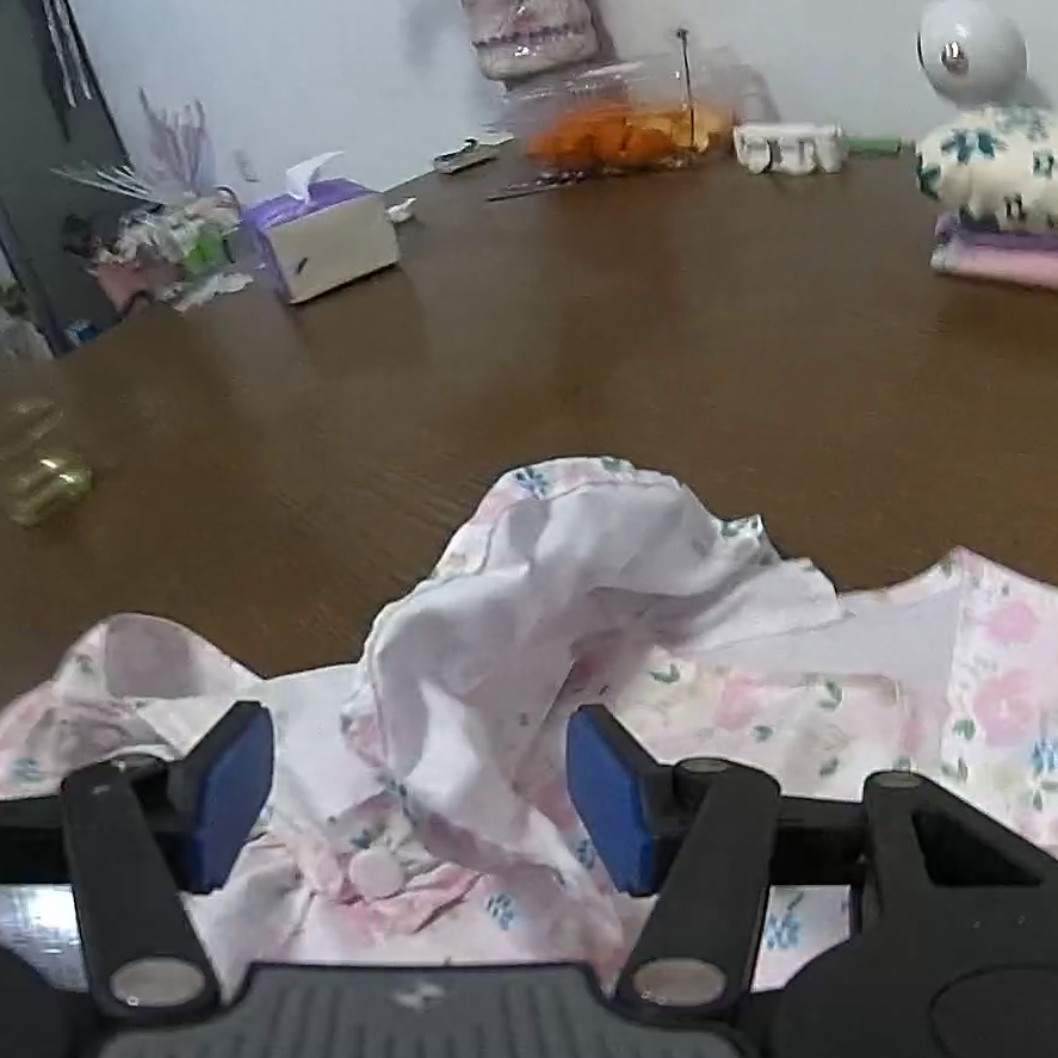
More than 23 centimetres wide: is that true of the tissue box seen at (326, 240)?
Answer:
no
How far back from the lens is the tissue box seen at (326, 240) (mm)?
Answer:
627 millimetres
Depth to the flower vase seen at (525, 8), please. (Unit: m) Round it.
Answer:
0.73 metres
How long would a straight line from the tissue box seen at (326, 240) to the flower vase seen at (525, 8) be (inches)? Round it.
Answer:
13 inches
